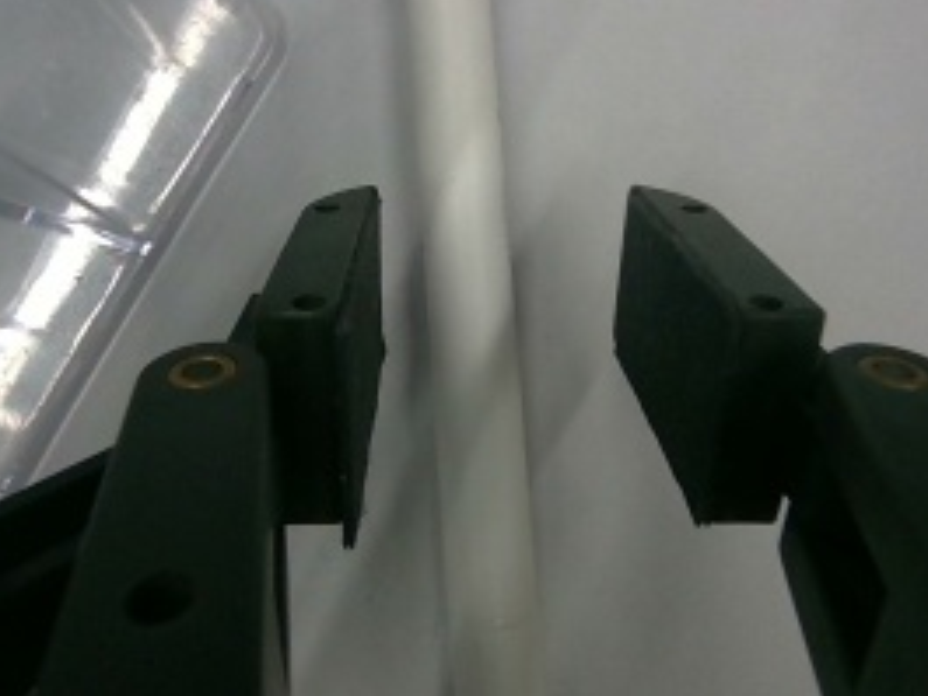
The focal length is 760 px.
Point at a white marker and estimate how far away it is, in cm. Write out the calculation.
Pixel: (467, 215)
Opposite edges: (424, 285), (508, 280)
Size in pixels = √((508 - 424)² + (285 - 280)²) = 84 px
Actual size ≈ 1.2 cm
Distance = focal length × actual size / size in pixels = 760 × 1.2 / 84 = 10.9 cm
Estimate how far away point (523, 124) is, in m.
0.123
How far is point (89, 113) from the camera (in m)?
0.120
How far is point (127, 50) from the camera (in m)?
0.120
